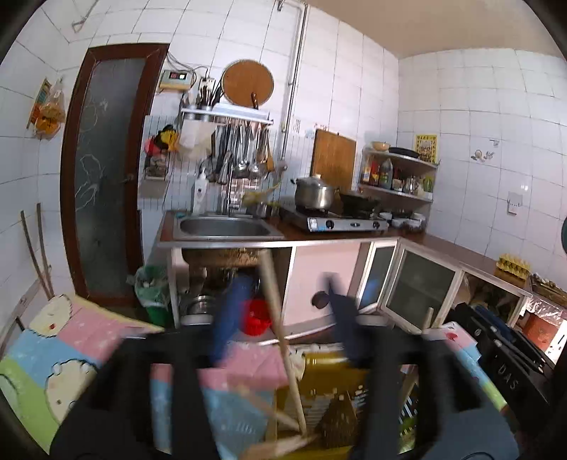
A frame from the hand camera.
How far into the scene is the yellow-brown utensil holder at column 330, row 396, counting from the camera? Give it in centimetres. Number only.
16.7
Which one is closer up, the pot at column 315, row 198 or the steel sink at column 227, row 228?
steel sink
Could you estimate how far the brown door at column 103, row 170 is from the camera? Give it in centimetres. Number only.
100.4
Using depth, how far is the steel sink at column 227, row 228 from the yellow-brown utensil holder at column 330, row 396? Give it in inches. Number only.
39.2
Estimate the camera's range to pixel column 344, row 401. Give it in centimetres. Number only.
17.0
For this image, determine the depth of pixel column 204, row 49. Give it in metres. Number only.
1.035
